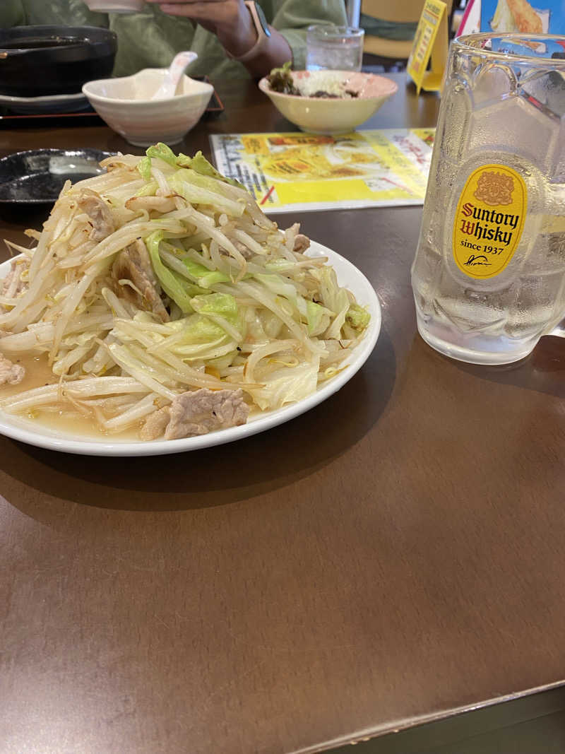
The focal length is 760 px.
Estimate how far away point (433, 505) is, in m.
0.490
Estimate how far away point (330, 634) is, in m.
0.439
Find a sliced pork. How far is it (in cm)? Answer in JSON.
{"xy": [196, 414], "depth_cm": 49.0}
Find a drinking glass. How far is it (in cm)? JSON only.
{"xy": [334, 48], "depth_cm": 105.3}
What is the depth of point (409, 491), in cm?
49.8
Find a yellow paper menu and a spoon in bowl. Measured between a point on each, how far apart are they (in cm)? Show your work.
Yellow paper menu: at (328, 167), depth ≈ 87.1 cm
Spoon in bowl: at (174, 75), depth ≈ 93.0 cm
Difference in the image plane ≈ 22.6 cm
Depth difference = 93.0 − 87.1 = 5.9 cm
Straight-line distance = √(difference in the image plane² + depth difference²) = √(22.6² + 5.9²) = 23.4 cm
